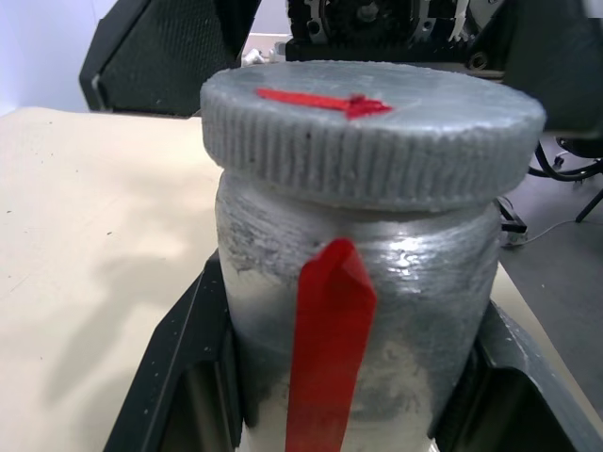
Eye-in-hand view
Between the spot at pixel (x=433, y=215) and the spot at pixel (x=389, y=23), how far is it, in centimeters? around 8.3 cm
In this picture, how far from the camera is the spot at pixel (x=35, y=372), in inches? around 7.8 in
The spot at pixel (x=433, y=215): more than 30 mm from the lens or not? yes
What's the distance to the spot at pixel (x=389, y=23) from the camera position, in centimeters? around 11.0 cm
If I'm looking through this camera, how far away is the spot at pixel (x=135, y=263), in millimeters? around 276 mm
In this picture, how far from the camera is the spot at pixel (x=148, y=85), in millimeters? around 71 mm
